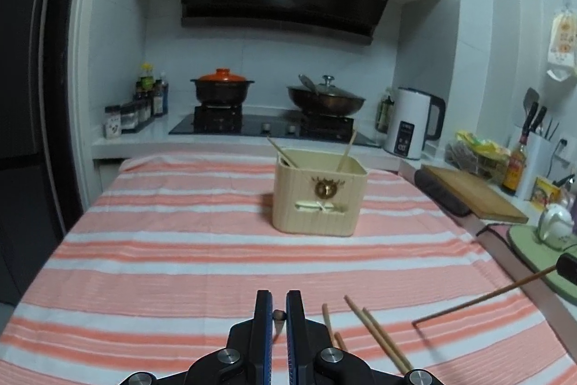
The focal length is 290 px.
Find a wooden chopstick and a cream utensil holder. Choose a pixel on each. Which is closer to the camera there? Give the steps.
Wooden chopstick: pixel (383, 343), depth ≈ 31.7 cm
Cream utensil holder: pixel (315, 200), depth ≈ 49.7 cm
Depths: 31.7 < 49.7
Closer: wooden chopstick
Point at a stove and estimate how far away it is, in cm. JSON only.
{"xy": [207, 120], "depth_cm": 100.0}
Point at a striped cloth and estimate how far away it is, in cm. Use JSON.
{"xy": [148, 284], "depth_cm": 37.2}
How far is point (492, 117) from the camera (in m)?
0.850
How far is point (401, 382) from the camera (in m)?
0.063
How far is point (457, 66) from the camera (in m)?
0.816
